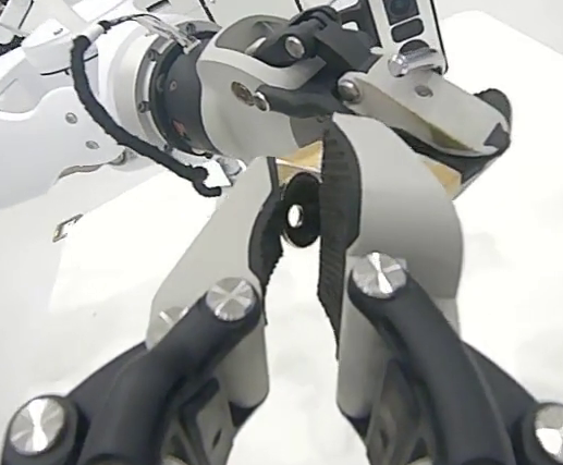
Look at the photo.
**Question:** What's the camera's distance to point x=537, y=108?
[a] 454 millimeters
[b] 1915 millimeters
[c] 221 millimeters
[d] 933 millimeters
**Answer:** [a]

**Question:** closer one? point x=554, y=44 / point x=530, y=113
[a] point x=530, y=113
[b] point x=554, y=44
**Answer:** [a]

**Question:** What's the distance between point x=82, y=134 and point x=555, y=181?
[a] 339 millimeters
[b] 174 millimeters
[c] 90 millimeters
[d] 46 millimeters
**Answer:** [a]

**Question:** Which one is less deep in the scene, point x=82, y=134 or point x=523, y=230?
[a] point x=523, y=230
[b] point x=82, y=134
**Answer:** [b]

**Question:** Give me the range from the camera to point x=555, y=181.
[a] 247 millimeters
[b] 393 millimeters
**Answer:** [b]

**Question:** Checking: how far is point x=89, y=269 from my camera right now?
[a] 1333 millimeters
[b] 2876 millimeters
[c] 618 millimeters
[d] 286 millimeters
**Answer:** [c]

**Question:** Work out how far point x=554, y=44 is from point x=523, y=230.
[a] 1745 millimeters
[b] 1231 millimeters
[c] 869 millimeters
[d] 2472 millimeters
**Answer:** [a]

